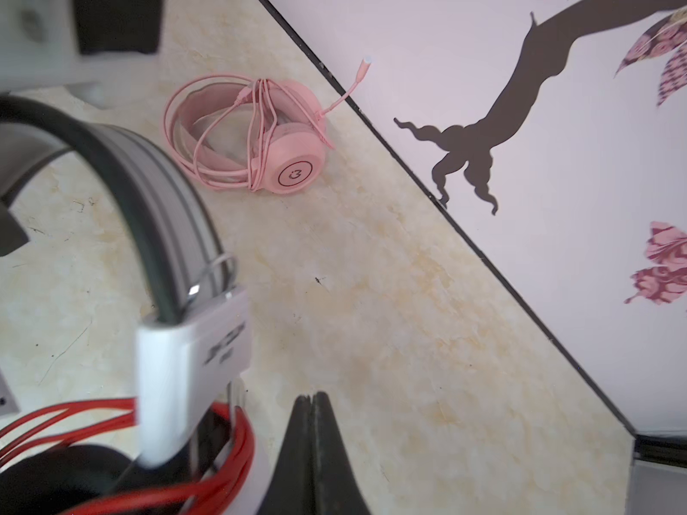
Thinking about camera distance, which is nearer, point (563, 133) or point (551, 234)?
point (563, 133)

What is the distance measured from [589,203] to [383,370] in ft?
1.30

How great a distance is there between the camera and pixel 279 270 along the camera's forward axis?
1.281 ft

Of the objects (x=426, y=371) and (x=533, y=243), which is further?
(x=533, y=243)

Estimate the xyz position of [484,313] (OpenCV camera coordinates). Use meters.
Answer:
(0.238, 0.088, 0.534)

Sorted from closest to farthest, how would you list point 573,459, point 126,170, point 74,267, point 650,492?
point 126,170 < point 74,267 < point 573,459 < point 650,492

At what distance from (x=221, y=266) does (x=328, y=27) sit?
2.038 ft

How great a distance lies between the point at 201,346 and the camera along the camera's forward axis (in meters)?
0.08

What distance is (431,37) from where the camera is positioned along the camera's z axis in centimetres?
47.1

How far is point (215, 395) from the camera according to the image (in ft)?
0.29

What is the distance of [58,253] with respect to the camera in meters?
0.28

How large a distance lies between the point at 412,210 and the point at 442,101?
0.18 metres

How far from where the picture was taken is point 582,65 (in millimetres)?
402

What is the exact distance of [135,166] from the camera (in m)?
0.08

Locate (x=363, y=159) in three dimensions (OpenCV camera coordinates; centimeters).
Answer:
(3.3, -17.1, 53.4)

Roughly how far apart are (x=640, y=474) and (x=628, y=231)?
429 mm

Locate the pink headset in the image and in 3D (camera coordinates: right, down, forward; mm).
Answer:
(268,133), at (-95, -145, 346)

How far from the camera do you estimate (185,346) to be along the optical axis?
7.4 centimetres
